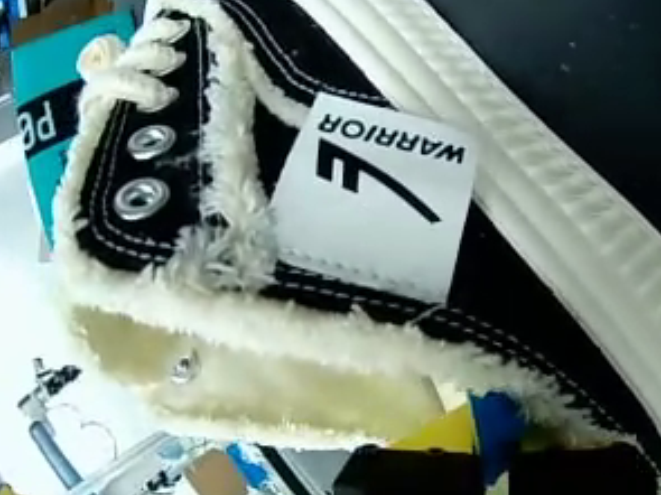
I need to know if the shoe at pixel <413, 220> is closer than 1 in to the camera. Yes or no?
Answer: No
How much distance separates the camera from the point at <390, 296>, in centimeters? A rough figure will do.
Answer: 8
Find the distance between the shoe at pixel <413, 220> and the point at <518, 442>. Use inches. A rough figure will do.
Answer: 2
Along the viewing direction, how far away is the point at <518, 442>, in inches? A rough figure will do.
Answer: 3
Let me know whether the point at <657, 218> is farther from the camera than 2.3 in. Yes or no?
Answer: Yes
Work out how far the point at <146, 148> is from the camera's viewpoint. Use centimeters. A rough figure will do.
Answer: 10
